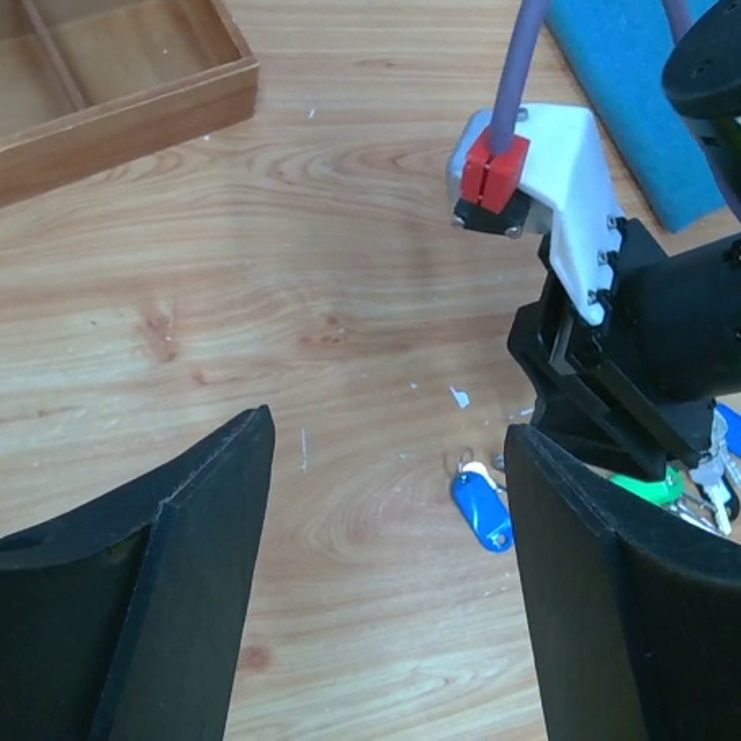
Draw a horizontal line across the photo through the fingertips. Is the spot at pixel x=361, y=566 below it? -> yes
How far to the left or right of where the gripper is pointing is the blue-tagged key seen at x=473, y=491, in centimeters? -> 4.6 centimeters to the right
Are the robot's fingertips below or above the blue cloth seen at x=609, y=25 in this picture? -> below
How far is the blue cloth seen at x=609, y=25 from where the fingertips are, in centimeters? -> 40.6 centimeters
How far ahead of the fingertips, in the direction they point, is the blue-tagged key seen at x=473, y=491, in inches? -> 3.5 inches
